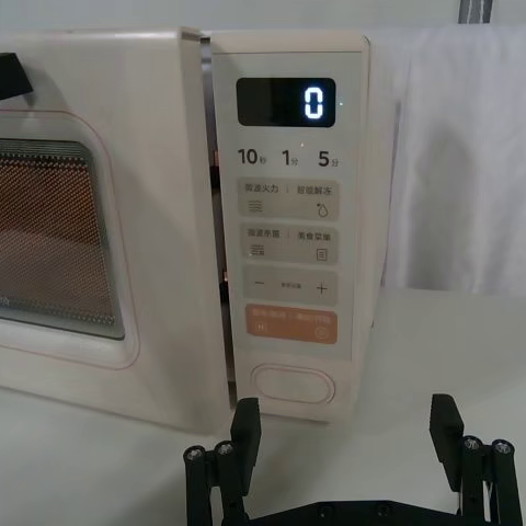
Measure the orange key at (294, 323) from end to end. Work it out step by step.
Physical span ≈ 5.8 cm
Edges: (247, 318), (337, 328)
Span in pixels = √((337 - 247)² + (328 - 318)²) = 91 px
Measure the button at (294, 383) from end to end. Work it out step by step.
Physical span ≈ 5.7 cm
Edges: (252, 379), (334, 388)
Span in pixels = √((334 - 252)² + (388 - 379)²) = 82 px
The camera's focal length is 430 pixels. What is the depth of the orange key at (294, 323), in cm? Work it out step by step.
Distance from the camera = focal length · physical span / span in pixels = 430 · 5.8 / 91 = 27.4 cm
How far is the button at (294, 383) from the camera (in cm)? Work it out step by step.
Distance from the camera = focal length · physical span / span in pixels = 430 · 5.7 / 82 = 29.9 cm
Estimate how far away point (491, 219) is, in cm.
56.5
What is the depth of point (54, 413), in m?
0.32
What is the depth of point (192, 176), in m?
0.22
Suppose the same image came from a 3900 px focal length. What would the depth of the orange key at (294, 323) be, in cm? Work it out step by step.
Distance from the camera = focal length · physical span / span in pixels = 3900 · 5.8 / 91 = 248.6 cm
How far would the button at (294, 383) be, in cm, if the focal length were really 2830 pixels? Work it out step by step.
Distance from the camera = focal length · physical span / span in pixels = 2830 · 5.7 / 82 = 196.7 cm
